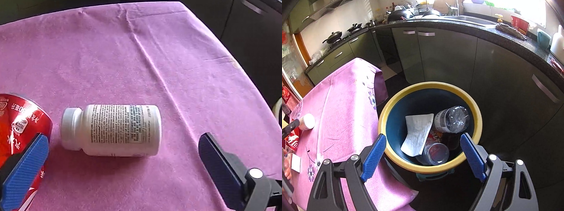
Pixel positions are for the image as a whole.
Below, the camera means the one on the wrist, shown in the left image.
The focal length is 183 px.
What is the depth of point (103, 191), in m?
0.142
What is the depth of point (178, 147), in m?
0.173
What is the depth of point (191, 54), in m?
0.278
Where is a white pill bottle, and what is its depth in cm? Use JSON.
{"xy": [112, 130], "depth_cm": 13.6}
